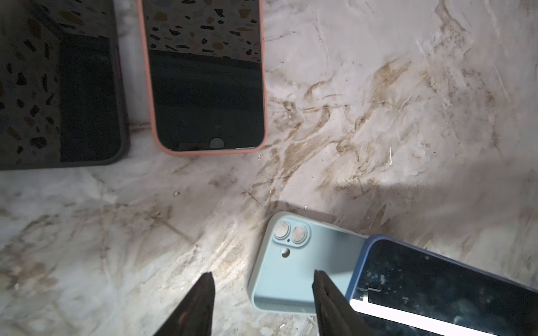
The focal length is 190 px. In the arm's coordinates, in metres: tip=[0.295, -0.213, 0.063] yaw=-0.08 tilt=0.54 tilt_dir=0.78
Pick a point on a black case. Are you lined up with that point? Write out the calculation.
Black case: pixel (58, 87)
Where the gripper would land: (237, 242)
Gap right in the picture ≈ -0.093 m
Gap up in the picture ≈ 0.094 m
Picture right, in the arm's axes = (cos(yaw), sin(yaw)) = (cos(-0.08), sin(-0.08)) = (0.997, -0.080)
Picture up, in the arm's axes = (-sin(yaw), cos(yaw)) = (0.080, 0.997)
Move = gap right × picture right + gap up × picture up = -0.093 × (0.997, -0.080) + 0.094 × (0.080, 0.997) = (-0.085, 0.101) m
Goal = tip + move = (0.295, -0.213) + (-0.085, 0.101) = (0.210, -0.112) m
Distance to move = √((-0.085)² + 0.101²) = 0.132 m
Lined up (within 0.02 m)? 0.132 ≥ 0.02, so no
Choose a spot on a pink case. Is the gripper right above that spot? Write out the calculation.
Pink case: pixel (207, 76)
Where the gripper would land: (237, 242)
Gap right in the picture ≈ -0.020 m
Gap up in the picture ≈ 0.109 m
Picture right, in the arm's axes = (cos(yaw), sin(yaw)) = (cos(-0.08), sin(-0.08)) = (0.997, -0.080)
Picture up, in the arm's axes = (-sin(yaw), cos(yaw)) = (0.080, 0.997)
Move = gap right × picture right + gap up × picture up = -0.020 × (0.997, -0.080) + 0.109 × (0.080, 0.997) = (-0.011, 0.110) m
Goal = tip + move = (0.295, -0.213) + (-0.011, 0.110) = (0.284, -0.103) m
Distance to move = √((-0.011)² + 0.110²) = 0.111 m
Lined up (within 0.02 m)? 0.111 ≥ 0.02, so no
